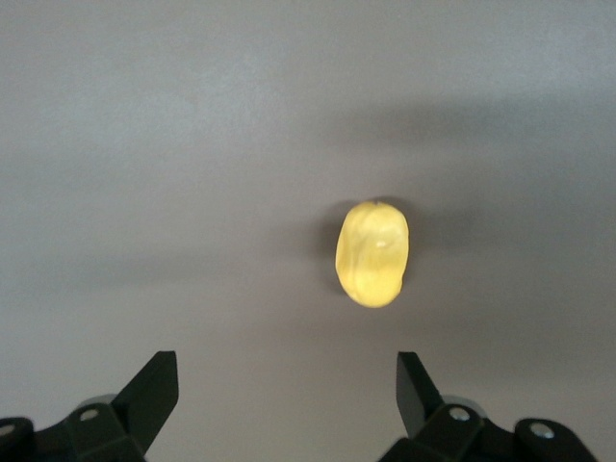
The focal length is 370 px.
Camera-to-spot at pixel (242, 346) range, in centimetres? Answer in JSON.
=> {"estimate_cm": 37.9}
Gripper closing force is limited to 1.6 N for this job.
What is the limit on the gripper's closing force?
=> 1.6 N
Between the spot at pixel (242, 346) and the spot at pixel (309, 158), what's the distance, in centimetres? Answer in JSON.
=> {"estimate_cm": 20.2}
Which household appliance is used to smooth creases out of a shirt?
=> An iron
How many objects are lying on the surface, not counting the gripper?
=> There is one object on the surface.
From the camera, how far is the potato @ (372, 252), in centimetres? Answer in JSON.
=> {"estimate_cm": 28.8}
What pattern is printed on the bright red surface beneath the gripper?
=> The surface is plain grey, not red.
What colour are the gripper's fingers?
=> Black
How far is the spot at pixel (108, 80) located from the potato @ (372, 252), in centimetres? Answer in JSON.
=> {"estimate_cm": 25.8}
